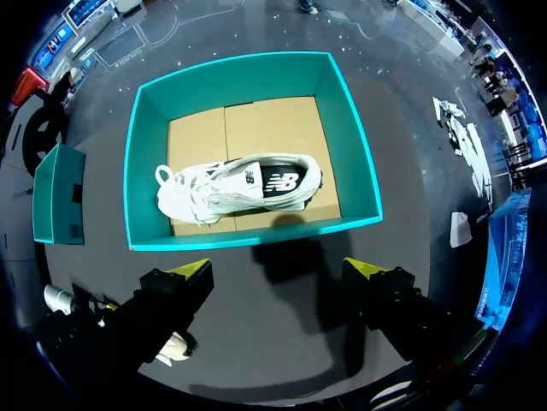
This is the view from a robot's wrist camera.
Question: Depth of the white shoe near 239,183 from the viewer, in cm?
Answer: 25.1

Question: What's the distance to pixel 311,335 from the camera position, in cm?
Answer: 31.8

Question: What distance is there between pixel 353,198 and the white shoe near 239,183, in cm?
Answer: 18.5

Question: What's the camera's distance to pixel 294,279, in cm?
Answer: 33.5

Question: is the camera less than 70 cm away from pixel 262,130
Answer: yes

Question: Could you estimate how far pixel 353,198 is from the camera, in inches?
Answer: 11.3

